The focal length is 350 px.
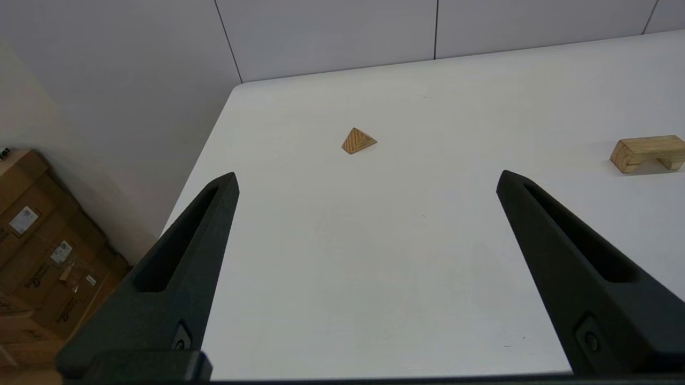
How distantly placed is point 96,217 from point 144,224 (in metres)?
0.176

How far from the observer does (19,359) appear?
1.023 m

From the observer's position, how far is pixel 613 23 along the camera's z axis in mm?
655

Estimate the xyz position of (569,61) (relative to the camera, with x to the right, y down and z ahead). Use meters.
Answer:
(0.406, -0.249, 0.627)

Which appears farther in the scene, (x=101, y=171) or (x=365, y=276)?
(x=101, y=171)

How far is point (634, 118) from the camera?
0.480 meters

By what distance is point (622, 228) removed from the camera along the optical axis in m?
0.348

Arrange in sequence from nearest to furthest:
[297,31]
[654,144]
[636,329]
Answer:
[636,329]
[654,144]
[297,31]

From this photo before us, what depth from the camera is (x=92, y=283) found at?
1.061 metres

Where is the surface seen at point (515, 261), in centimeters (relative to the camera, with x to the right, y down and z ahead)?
(16.2, 6.3, 33.3)

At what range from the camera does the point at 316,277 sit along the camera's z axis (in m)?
0.346

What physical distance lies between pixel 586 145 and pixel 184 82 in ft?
2.369

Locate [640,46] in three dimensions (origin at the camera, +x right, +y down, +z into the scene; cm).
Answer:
(55.2, -28.5, 64.5)

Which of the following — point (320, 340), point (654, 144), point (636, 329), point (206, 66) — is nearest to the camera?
point (636, 329)

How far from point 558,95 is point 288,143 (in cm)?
43.3

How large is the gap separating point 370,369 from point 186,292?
238mm

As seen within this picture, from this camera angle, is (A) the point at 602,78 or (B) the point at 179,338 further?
(A) the point at 602,78

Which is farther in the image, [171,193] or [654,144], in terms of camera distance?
[171,193]

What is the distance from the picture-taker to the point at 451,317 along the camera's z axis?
0.300 meters

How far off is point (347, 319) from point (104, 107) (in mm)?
753

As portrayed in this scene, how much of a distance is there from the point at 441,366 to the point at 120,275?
1.266m

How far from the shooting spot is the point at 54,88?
0.712m

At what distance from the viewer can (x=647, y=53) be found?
61.8 centimetres
